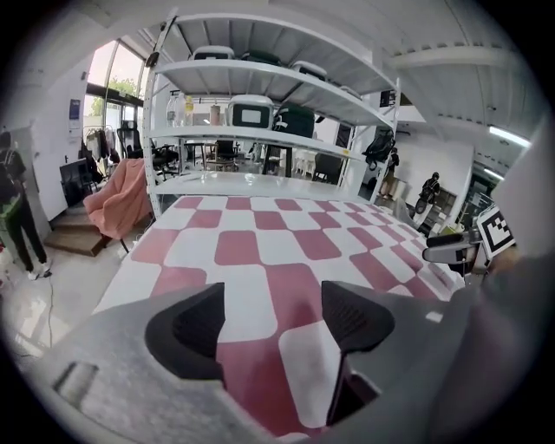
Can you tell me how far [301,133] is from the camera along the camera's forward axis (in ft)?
2.776

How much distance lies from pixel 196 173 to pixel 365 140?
1.990m

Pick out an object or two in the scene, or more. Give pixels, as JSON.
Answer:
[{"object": "tall white shelf rack", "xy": [260, 79]}]

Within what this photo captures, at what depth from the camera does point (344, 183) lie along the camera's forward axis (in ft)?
5.498

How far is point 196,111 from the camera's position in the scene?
5378 mm

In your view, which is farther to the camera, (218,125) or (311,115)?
(218,125)

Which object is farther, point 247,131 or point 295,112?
point 295,112

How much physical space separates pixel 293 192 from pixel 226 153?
3556mm

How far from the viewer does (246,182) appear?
1013mm

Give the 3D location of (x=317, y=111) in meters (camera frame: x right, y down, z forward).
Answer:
(0.450, -1.210, 1.168)

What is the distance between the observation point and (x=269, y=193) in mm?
837

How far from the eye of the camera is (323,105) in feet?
3.163

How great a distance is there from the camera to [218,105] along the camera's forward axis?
2.928 ft

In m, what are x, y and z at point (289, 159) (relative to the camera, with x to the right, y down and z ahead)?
(0.183, -0.921, 1.877)

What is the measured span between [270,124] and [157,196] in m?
0.926

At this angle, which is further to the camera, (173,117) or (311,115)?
(311,115)

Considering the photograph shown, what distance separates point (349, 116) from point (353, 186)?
898 millimetres

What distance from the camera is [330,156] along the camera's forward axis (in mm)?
1933
